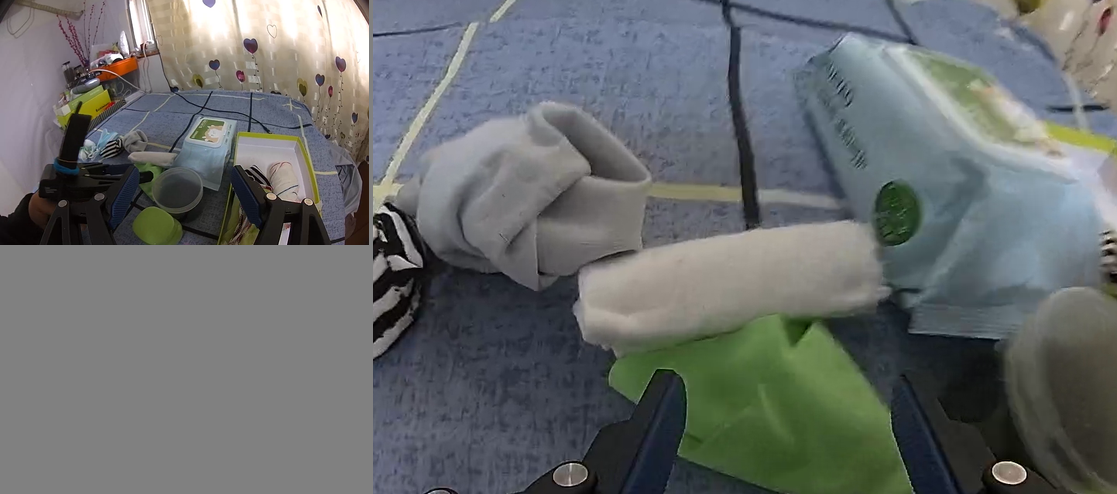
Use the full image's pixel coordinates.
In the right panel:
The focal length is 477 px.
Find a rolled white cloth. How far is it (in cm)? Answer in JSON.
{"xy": [726, 284], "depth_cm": 13.9}
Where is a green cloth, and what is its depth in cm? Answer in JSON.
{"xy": [787, 415], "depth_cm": 12.6}
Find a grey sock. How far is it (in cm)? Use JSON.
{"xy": [532, 198], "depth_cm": 12.1}
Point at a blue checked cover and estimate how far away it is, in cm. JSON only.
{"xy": [602, 67], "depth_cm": 23.5}
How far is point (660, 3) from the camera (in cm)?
30.6
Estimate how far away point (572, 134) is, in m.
0.137
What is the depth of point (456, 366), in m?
0.124
